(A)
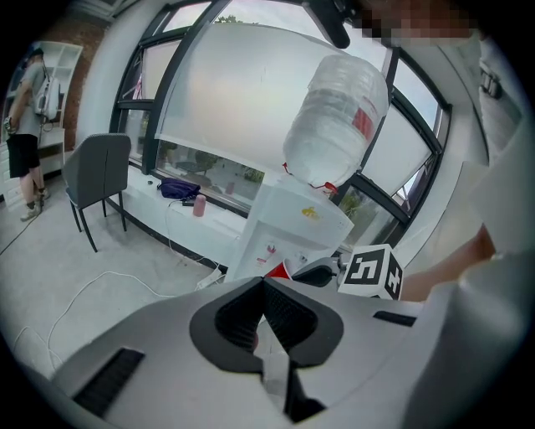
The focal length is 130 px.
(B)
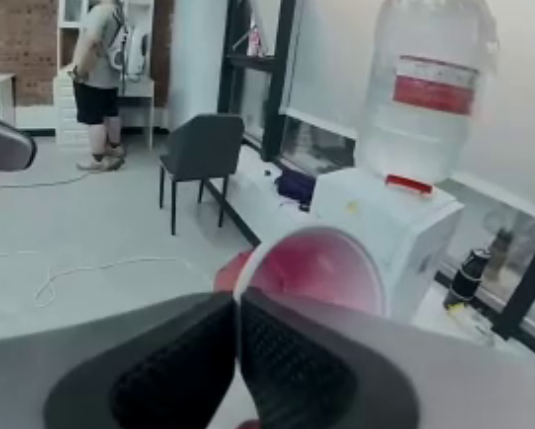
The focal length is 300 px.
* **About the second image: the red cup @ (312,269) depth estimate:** 147 millimetres
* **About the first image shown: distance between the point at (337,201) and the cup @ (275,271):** 804 millimetres
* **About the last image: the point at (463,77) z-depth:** 514 millimetres
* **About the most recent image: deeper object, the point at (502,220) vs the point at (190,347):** the point at (502,220)
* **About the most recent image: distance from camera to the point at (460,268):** 1007 millimetres
